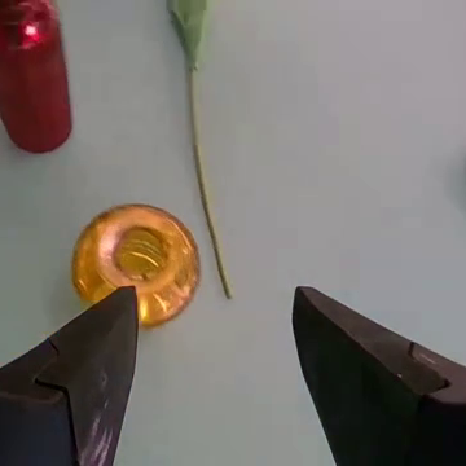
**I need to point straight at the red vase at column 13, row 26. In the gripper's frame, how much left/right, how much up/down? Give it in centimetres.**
left: 10.0 cm, up: 8.2 cm

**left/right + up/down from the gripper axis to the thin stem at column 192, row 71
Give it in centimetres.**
right: 0.1 cm, up: 6.0 cm

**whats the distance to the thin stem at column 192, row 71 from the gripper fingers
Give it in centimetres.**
31.5 cm

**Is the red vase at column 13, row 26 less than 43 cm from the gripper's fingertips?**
yep

